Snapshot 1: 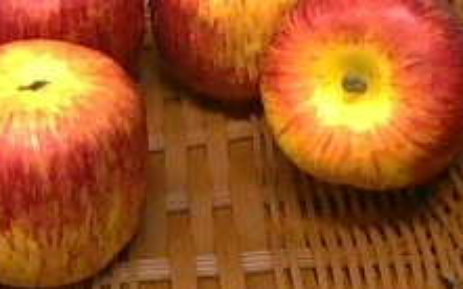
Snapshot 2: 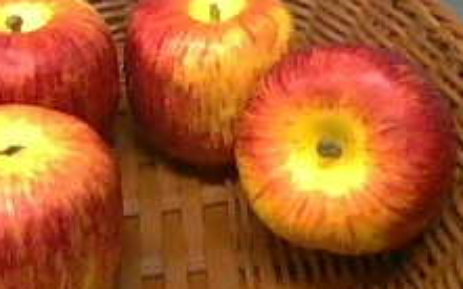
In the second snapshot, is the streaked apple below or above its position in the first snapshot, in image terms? Below.
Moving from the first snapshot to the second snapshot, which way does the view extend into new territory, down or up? Up.
